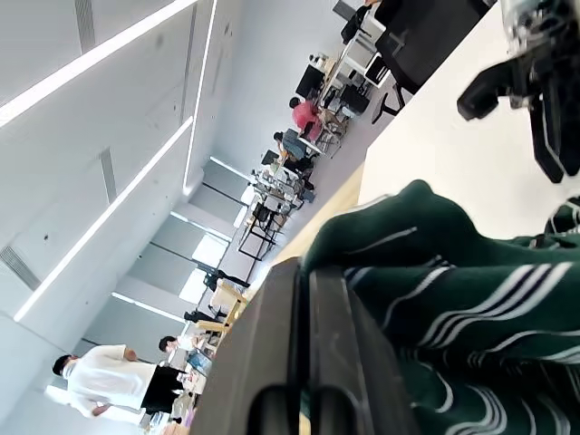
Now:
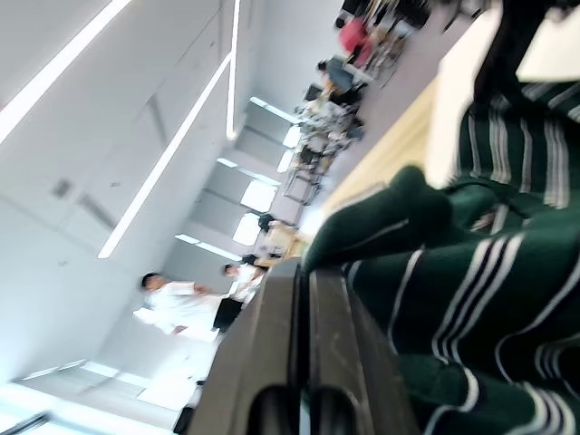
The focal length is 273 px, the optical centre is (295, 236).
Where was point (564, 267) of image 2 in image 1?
on the gripper
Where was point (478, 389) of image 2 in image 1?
on the gripper
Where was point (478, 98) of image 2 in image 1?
moved
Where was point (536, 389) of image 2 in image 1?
on the gripper
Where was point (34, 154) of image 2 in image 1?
out of view
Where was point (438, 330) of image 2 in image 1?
on the gripper
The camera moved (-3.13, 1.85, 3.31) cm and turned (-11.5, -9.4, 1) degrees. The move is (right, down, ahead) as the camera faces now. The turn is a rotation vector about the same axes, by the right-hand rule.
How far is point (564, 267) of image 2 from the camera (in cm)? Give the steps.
Same point in image 1: it moves with the camera, so can't triangulate
Depth by eye: about 7.4 cm
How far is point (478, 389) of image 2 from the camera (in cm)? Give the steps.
Same point in image 1: it moves with the camera, so can't triangulate
Depth by eye: about 7.1 cm
